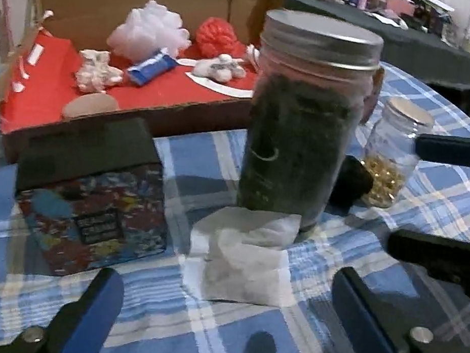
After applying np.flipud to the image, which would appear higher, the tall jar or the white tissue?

the white tissue

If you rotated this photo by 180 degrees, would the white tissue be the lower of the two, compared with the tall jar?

no

